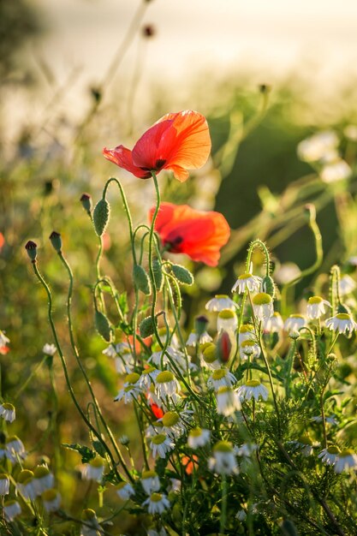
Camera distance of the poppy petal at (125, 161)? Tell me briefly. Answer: Its depth is about 0.620 m.
